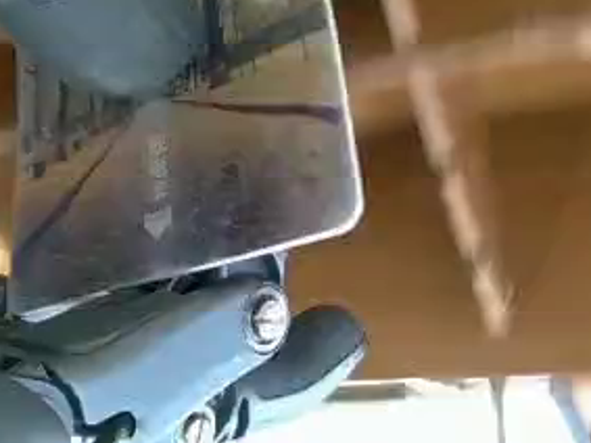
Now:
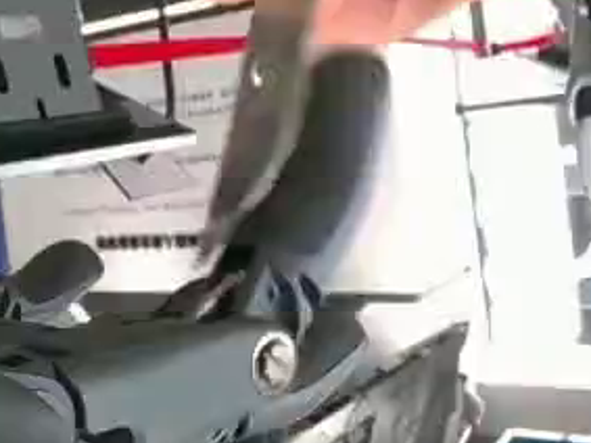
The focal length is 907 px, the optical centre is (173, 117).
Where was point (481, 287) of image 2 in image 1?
out of view
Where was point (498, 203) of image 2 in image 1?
out of view
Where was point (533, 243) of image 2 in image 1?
out of view
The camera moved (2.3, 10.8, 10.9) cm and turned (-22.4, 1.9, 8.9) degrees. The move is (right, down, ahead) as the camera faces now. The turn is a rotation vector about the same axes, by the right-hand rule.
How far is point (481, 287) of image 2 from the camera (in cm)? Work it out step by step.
Same point in image 1: out of view, so can't triangulate
Depth ~ 575.4 cm
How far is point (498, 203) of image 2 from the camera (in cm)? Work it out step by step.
Same point in image 1: out of view, so can't triangulate
Depth ~ 570.2 cm
